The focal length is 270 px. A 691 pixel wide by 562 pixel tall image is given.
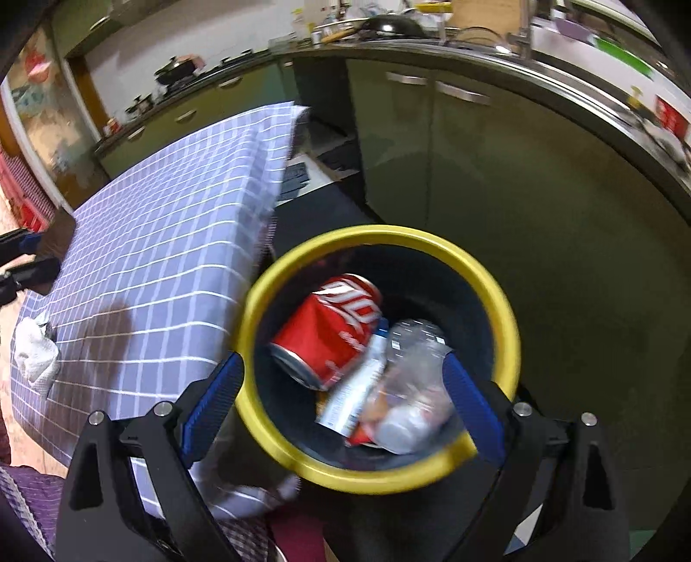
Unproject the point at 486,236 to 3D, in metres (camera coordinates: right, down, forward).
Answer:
(0.343, -0.112, 0.558)

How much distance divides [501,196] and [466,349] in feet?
1.27

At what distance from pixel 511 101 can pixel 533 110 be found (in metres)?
0.04

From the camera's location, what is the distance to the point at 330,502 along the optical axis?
0.59 metres

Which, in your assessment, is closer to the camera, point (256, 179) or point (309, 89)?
point (256, 179)

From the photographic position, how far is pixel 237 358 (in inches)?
4.17

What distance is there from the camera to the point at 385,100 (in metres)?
0.62

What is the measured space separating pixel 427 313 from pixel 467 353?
0.06 metres

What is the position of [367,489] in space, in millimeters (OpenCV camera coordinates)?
(17, 132, 132)

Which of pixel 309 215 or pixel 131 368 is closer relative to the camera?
pixel 131 368

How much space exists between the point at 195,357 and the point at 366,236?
0.19 metres

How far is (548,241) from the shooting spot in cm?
38.1

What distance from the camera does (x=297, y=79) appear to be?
1.09 metres

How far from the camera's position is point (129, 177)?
0.41m

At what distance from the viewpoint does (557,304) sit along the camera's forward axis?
0.41 meters

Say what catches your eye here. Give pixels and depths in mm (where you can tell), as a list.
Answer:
- crumpled white tissue [37, 352]
- counter [317, 50]
- yellow-rimmed bin [510, 329]: 177 mm
- clear plastic bottle [410, 381]
- red can [328, 329]: 239 mm

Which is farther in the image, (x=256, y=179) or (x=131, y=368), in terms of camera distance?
(x=256, y=179)

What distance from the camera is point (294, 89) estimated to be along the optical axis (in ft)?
3.97
